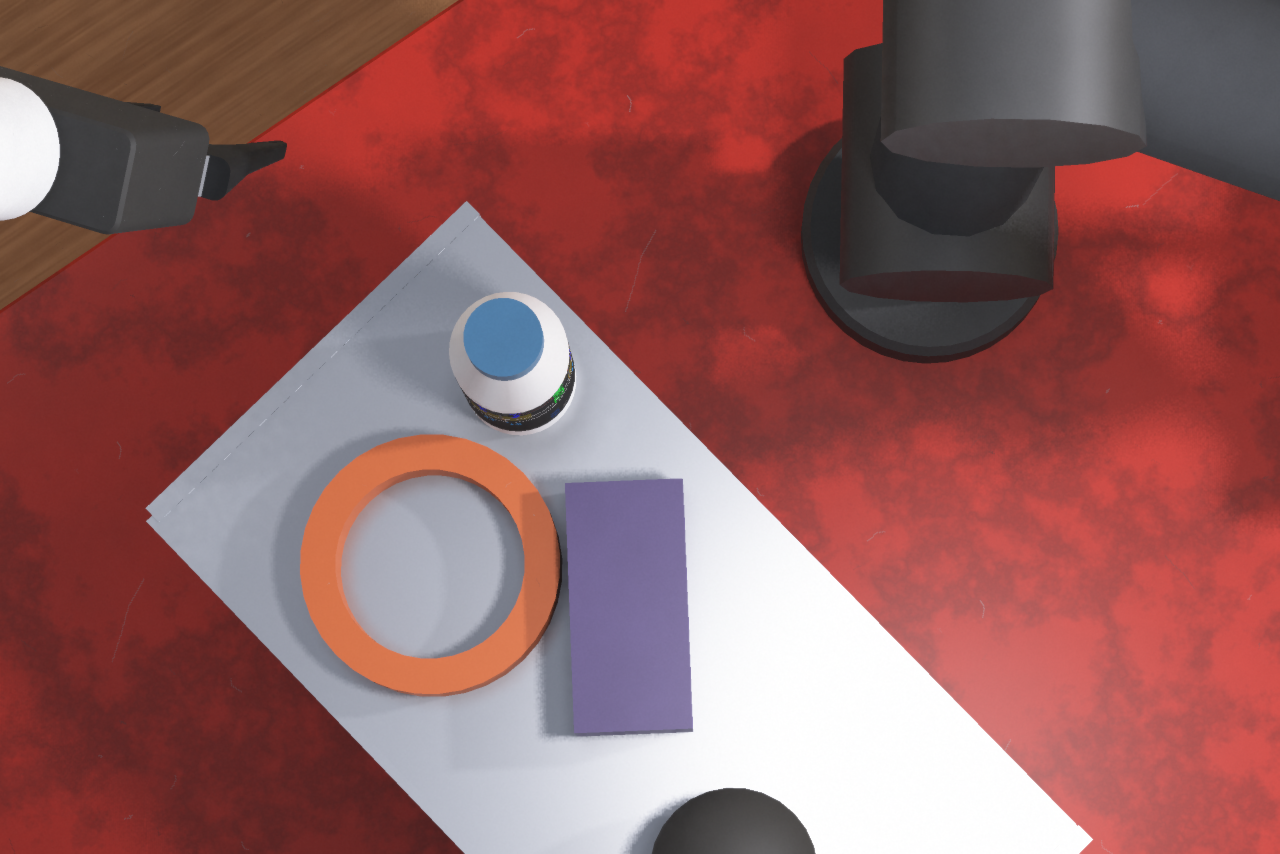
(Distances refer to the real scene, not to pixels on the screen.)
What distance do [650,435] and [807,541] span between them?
323 mm

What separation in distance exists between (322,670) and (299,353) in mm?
361

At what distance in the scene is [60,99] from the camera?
146.5 centimetres

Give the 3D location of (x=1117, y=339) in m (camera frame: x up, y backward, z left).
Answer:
(0.043, -1.928, -0.233)

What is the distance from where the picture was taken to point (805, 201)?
6.256 feet

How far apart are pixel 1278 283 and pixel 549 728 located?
51.8cm

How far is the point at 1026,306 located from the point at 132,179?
0.59m

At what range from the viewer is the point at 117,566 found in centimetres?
192.5

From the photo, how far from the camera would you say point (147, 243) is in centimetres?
194.3

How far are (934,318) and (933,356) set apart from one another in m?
0.02

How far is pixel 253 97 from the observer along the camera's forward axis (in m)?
2.56

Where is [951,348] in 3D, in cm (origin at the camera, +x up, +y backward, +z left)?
(3.8, -189.5, -14.9)

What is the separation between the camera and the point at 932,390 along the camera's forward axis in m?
1.93

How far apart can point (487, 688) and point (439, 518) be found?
72mm

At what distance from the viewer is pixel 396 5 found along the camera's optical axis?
8.419ft

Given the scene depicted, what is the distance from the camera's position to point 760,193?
193.9 cm

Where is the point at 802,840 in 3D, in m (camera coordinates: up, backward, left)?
(-0.161, -1.542, -0.063)

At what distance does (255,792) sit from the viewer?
191.1 centimetres
